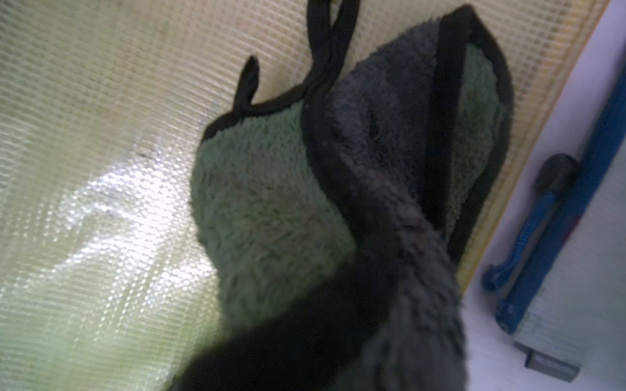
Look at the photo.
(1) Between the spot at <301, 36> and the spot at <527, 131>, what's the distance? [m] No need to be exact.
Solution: The segment joining the spot at <301, 36> and the spot at <527, 131> has a length of 0.11 metres.
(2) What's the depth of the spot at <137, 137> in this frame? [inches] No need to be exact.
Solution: The depth of the spot at <137, 137> is 4 inches.
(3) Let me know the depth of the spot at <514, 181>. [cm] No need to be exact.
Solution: The z-distance from the camera to the spot at <514, 181> is 10 centimetres.
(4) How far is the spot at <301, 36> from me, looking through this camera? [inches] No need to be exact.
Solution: In camera coordinates, the spot at <301, 36> has a depth of 4 inches.
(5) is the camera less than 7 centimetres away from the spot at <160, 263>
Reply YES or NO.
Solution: NO
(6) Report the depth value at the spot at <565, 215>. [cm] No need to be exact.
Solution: The estimated depth of the spot at <565, 215> from the camera is 10 centimetres.
